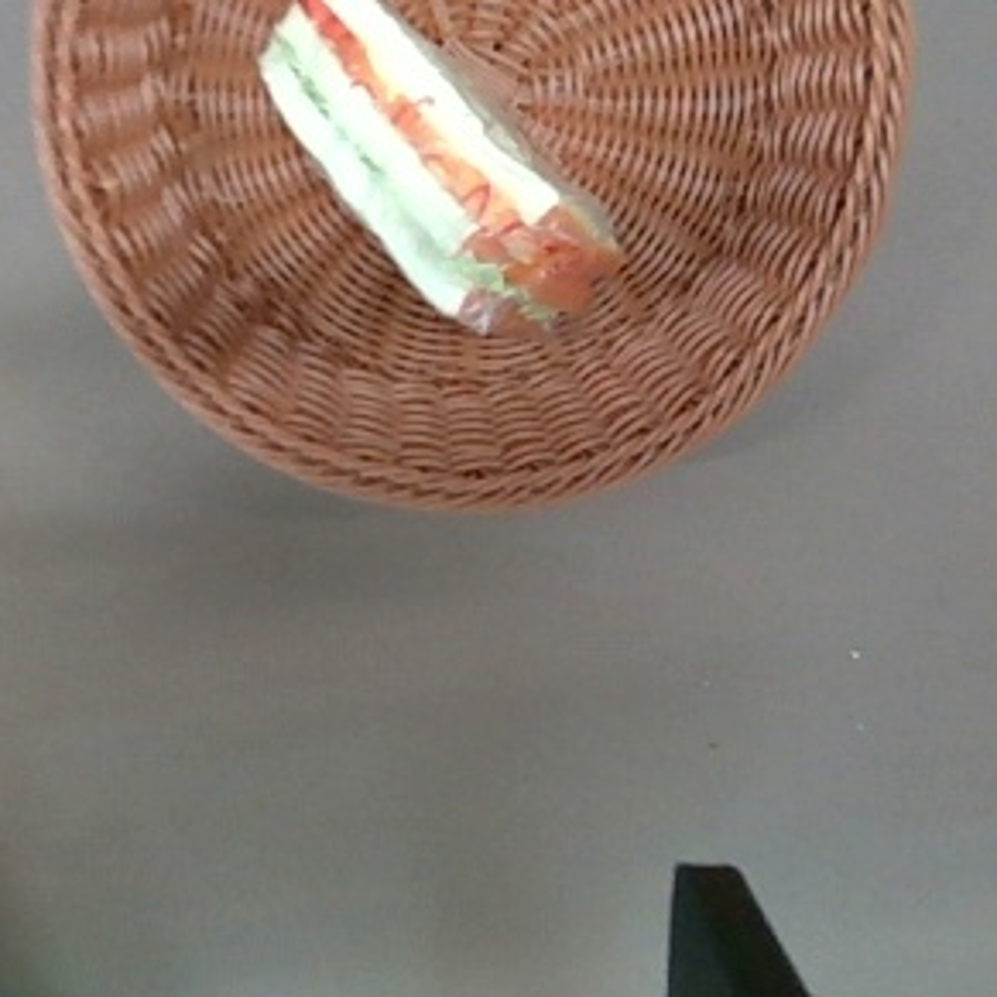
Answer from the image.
Question: need distance the basket at column 145, row 275 to the sandwich at column 433, row 173
Round it.
Answer: about 13 cm

Question: I'm curious how wide the sandwich is. Round it.
Answer: about 5 cm

Question: Find the distance between the sandwich and the camera. Round it.
Answer: about 40 cm

